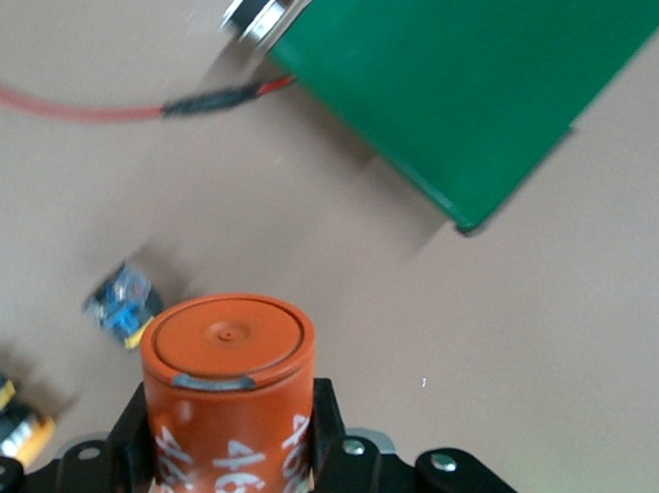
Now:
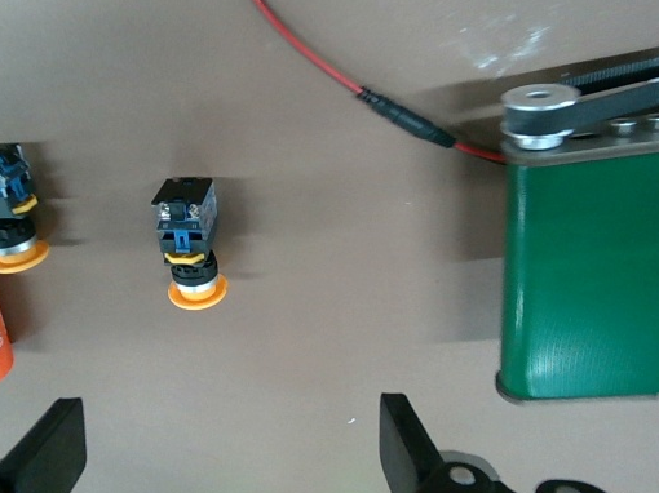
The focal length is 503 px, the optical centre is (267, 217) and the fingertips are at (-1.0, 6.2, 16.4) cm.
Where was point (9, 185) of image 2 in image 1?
out of view
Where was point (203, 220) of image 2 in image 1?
[131, 293]
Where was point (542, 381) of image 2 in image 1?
[474, 199]
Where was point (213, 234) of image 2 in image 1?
[157, 300]
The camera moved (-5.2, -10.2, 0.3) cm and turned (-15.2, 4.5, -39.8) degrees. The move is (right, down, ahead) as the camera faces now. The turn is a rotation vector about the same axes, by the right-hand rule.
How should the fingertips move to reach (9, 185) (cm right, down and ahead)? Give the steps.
Match in image 1: out of view, so can't triangulate
Depth: about 29.8 cm
Right of the camera = (x - centre x) * depth / focal length = (9 - 267) * 29.8 / 503 = -15.3 cm
Down from the camera = (y - centre y) * depth / focal length = (185 - 217) * 29.8 / 503 = -1.9 cm
Offset = (right, down, depth) - fingertips = (-15.3, -1.9, 29.8) - (-1.0, 6.2, 16.4) = (-14.3, -8.1, 13.4) cm
Between the fingers? no
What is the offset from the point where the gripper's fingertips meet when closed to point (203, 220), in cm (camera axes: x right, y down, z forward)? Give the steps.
Match in image 1: (131, 293)
Lens distortion: small
Corrected for the turn = (131, 293) rotated by (15.2, -4.5, 39.8) degrees = (115, 46)
Shift in y = 46 - 220 = -174 px
Pixels from centre = 46 - 217 = -171 px
Depth = (focal length * move down - pixels from centre * move ahead) / shift = (503 * (-10.2) - (-171) * 0.3) / (-174) = (-5130.6 - (-51.3)) / (-174) = -5079.3 / (-174) = 29.2 cm
Right of the camera = (x - centre x) * depth / focal length = (203 - 267) * 29.2 / 503 = -3.7 cm
Down from the camera = (y - centre y) * depth / focal length = (220 - 217) * 29.2 / 503 = 0.2 cm
Offset = (right, down, depth) - fingertips = (-3.7, 0.2, 29.2) - (-1.0, 6.2, 16.4) = (-2.7, -6.0, 12.8) cm
Between the fingers? no
